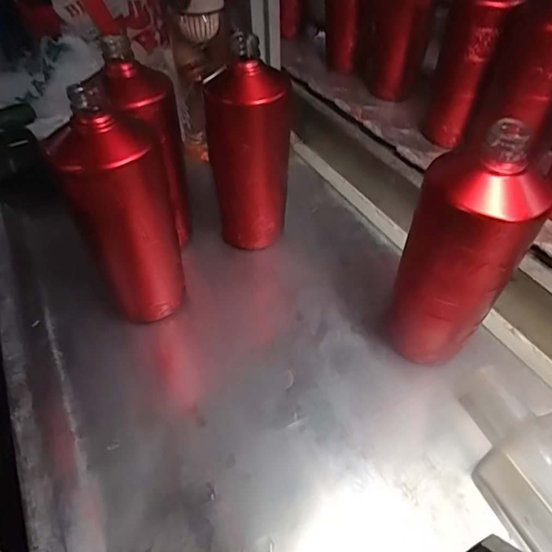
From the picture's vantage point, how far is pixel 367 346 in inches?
16.68

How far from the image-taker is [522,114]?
507mm

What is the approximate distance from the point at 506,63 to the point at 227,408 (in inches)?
21.67

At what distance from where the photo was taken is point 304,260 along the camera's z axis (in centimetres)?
50.7

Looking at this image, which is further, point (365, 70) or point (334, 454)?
point (365, 70)

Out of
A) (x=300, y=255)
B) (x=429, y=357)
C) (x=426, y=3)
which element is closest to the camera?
(x=429, y=357)

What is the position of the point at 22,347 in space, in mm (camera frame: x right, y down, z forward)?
(-236, 66, 404)

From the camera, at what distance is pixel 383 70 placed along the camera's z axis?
0.75 m

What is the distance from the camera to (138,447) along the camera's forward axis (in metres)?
0.35

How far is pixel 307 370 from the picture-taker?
1.322 feet

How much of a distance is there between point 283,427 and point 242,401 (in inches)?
1.72

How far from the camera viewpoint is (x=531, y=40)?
1.789ft

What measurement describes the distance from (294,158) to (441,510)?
49.5 cm

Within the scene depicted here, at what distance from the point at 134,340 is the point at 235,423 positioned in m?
0.13

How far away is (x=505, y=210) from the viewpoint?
11.20 inches

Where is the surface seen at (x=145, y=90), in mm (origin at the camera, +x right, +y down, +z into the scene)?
(-116, -166, 389)

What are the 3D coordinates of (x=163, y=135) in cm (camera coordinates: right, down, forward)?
(-10.8, -13.5, 41.8)

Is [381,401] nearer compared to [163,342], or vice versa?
[381,401]

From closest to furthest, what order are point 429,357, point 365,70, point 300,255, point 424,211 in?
1. point 424,211
2. point 429,357
3. point 300,255
4. point 365,70

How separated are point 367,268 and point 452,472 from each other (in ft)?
0.74

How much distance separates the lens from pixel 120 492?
32.6cm

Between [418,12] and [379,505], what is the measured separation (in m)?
0.66

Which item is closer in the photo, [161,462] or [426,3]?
[161,462]
